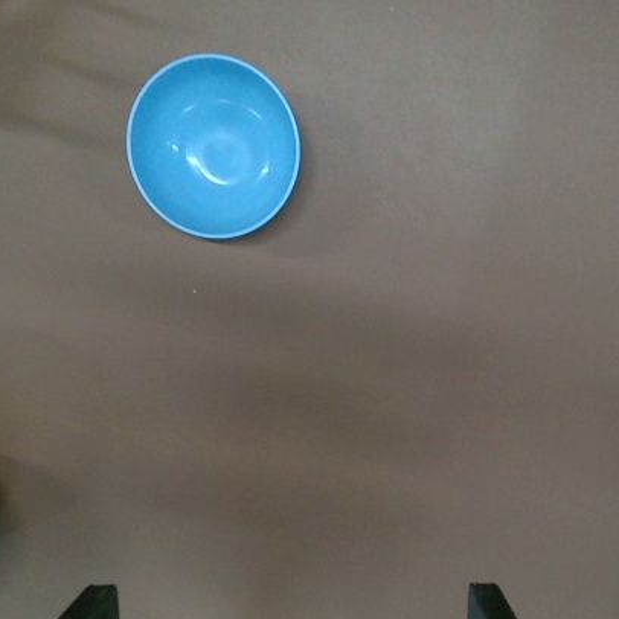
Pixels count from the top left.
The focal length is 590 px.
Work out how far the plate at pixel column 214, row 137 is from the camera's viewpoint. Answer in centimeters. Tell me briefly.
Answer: The plate at pixel column 214, row 137 appears at a camera distance of 48.2 cm.
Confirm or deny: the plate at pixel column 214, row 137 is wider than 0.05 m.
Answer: yes
